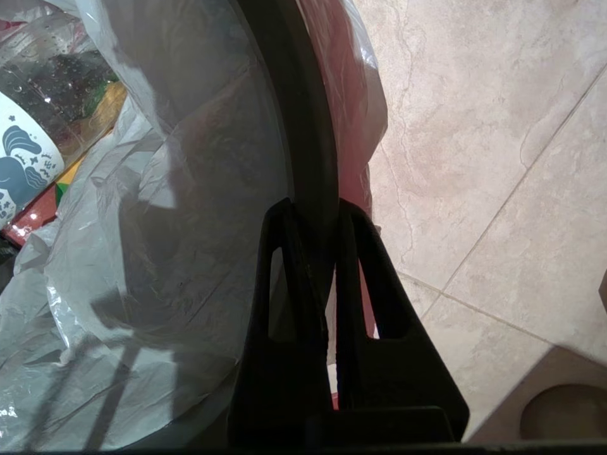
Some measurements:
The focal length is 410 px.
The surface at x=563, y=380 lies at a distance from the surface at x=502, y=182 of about 306 mm.
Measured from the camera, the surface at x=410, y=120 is 387 mm away.
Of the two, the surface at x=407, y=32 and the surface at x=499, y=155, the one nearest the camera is the surface at x=407, y=32.
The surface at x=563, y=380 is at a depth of 543 mm.
